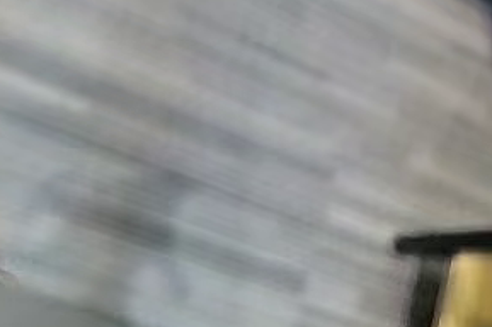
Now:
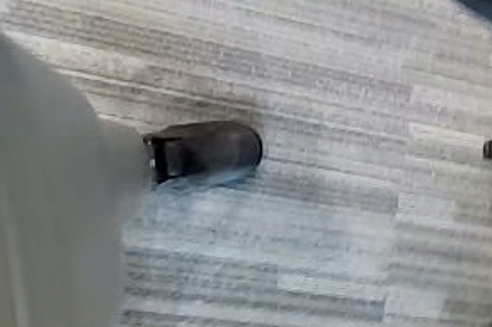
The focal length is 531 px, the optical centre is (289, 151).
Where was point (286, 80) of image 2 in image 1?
[220, 149]
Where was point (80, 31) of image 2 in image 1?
[32, 71]
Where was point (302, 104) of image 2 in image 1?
[230, 175]
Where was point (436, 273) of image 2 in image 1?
out of view
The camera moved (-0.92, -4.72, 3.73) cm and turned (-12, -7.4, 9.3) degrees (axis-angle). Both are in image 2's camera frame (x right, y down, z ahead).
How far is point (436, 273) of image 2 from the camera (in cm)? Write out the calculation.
In image 1: out of view, so can't triangulate
Depth by eye ≈ 66.3 cm
